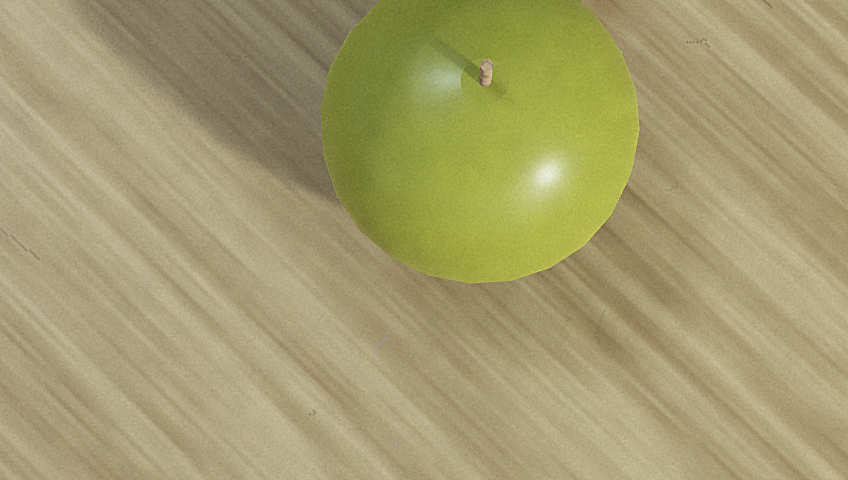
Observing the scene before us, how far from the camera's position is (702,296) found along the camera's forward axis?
0.522 meters

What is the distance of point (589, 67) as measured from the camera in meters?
0.475

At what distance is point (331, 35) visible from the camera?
0.535m

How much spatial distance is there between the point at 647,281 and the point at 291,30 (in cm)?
10.0

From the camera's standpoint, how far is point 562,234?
480mm

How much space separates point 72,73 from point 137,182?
1.19 inches

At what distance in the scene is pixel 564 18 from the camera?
478 mm

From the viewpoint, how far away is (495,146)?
1.530 feet

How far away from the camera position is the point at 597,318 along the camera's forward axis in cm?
52.1

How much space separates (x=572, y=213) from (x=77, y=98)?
0.125 meters

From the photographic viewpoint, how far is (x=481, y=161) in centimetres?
46.7

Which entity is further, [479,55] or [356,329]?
[356,329]

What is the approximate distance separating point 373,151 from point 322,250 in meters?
0.055

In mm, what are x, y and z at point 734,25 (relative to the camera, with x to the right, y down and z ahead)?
(72, -50, 537)

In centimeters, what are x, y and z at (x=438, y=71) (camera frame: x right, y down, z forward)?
(0.3, -3.4, 46.9)

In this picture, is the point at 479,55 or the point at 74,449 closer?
the point at 479,55

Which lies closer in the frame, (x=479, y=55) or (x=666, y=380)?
(x=479, y=55)

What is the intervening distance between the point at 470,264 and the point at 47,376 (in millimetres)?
102

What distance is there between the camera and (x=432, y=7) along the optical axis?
1.563 ft

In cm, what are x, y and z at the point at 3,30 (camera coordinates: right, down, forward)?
(-9.7, -4.8, 53.5)
